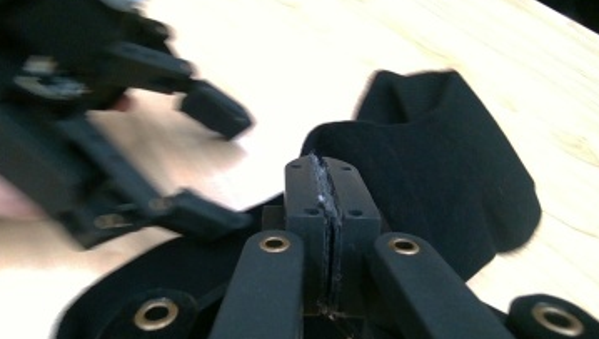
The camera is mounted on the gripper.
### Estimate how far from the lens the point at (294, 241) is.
About 7.3 centimetres

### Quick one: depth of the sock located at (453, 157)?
About 23.0 centimetres

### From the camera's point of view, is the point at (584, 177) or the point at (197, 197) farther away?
The point at (584, 177)

